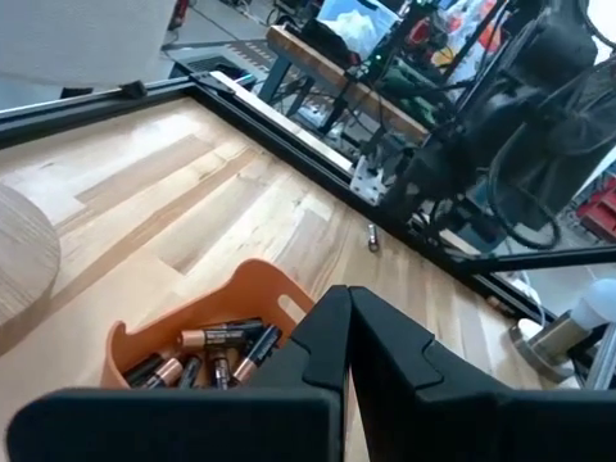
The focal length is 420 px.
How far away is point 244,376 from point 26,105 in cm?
32.1

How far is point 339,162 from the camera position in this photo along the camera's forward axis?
745mm

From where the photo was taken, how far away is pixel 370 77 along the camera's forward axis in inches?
65.91

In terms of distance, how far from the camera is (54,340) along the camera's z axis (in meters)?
0.253

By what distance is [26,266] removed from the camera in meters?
0.242

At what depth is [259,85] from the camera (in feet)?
6.743

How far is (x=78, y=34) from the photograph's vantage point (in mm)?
129

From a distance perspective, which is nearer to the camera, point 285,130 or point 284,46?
point 285,130

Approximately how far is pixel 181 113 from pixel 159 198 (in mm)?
212

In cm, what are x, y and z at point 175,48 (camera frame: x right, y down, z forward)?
(-103.3, -142.4, 325.0)

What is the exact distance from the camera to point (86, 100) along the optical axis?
0.439 metres

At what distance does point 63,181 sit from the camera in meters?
0.358

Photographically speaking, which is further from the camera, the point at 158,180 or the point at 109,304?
the point at 158,180

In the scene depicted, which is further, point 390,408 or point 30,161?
point 30,161

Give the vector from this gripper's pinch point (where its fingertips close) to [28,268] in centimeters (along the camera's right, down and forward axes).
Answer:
(-17.4, 0.2, 13.2)

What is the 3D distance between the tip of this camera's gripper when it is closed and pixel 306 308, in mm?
215

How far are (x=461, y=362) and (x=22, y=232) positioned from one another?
27.9 centimetres

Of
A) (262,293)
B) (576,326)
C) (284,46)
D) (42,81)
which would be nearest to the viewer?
(42,81)

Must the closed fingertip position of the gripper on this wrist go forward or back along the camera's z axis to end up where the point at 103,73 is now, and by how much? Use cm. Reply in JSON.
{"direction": "forward", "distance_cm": 3.6}

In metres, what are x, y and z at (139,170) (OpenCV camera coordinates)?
(-0.173, -0.063, 0.429)

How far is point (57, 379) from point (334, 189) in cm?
47.0

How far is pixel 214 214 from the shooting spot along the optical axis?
0.441m

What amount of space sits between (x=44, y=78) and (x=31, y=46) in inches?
0.40

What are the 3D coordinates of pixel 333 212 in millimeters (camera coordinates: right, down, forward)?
(36, -27, 597)

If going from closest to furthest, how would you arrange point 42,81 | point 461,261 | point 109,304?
point 42,81 → point 109,304 → point 461,261

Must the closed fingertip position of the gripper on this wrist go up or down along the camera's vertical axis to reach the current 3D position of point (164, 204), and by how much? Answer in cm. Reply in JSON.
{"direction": "up", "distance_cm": 4.6}

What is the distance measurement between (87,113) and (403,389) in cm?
46.4
